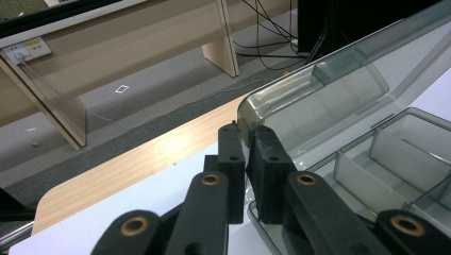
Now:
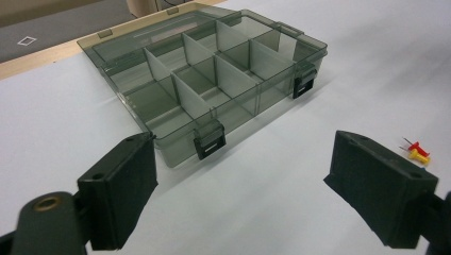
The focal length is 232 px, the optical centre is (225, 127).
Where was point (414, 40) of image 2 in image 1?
out of view
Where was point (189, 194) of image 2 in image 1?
out of view
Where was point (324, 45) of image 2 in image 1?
out of view
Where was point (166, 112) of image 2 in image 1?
out of view
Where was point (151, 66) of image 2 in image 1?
hidden
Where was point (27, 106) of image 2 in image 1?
hidden
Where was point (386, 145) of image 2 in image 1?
out of view
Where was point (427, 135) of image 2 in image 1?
out of view
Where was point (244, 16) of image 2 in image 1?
[407, 117]
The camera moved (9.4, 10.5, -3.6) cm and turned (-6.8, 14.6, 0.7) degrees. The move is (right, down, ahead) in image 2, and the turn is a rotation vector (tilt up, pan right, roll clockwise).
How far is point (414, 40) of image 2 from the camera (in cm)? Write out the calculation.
Match in image 1: out of view, so can't triangulate
Depth by eye ≈ 32.1 cm
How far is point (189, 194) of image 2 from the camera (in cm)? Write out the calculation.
Match in image 1: out of view, so can't triangulate
Depth by eye ≈ 17.8 cm
